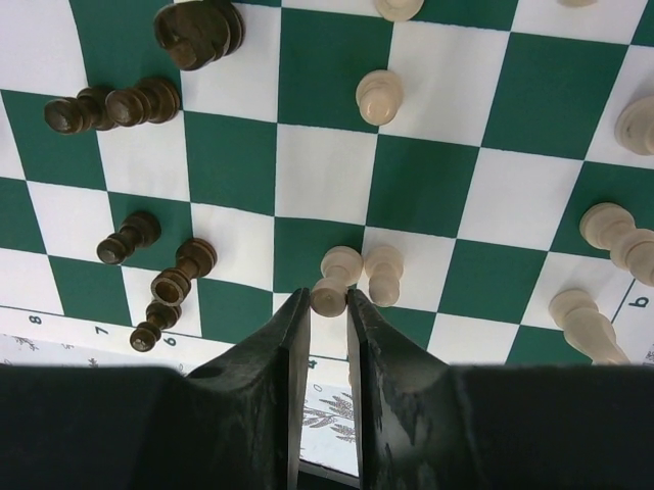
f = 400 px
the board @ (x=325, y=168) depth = 15 cm.
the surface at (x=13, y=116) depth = 16 cm.
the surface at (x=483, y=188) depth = 15 cm.
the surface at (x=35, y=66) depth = 15 cm.
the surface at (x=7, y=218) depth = 18 cm.
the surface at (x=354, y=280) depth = 16 cm.
